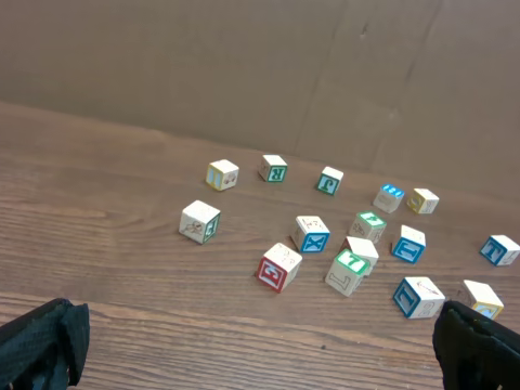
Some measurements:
<question>How far must the end effector move forward until its tips are level with the green-lettered cube near (273, 167)?</question>
<answer>Around 40.9 centimetres to go.</answer>
<question>If the end effector travels 40 centimetres straight along where it's pointed, does it stop short of the block near (417, 297)? True or false?</question>
<answer>false</answer>
<question>How far to the side of the end effector does the green-lettered cube near (273, 167) lie?</question>
<answer>Close to 3.5 centimetres right.</answer>
<question>how far is the pale wooden cube near (222, 169) in front of gripper along the direction its pointing</question>
<answer>It's 35.8 centimetres.</answer>
<question>The block near (417, 297), relative to the gripper: left side or right side?</question>
<answer>For the block near (417, 297), it's right.</answer>
<question>In image terms, is the pale wooden cube near (222, 169) left of the end effector? True or false?</question>
<answer>true</answer>
